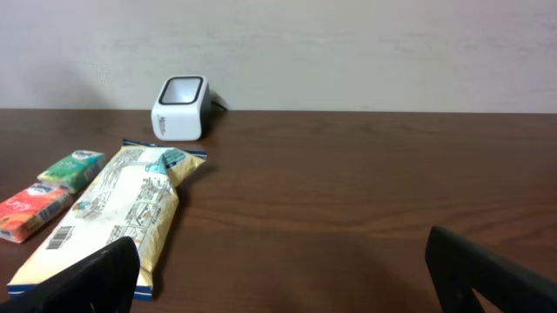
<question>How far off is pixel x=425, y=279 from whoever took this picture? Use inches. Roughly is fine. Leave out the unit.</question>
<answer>10</answer>
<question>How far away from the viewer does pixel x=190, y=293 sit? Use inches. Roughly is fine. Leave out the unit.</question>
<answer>10</answer>
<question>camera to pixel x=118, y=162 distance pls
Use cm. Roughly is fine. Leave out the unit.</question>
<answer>36</answer>
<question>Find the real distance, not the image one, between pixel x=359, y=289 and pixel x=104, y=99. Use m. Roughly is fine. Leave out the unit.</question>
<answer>0.66</answer>
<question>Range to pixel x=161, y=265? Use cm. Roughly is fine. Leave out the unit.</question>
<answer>29</answer>
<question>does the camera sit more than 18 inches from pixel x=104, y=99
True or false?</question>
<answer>true</answer>
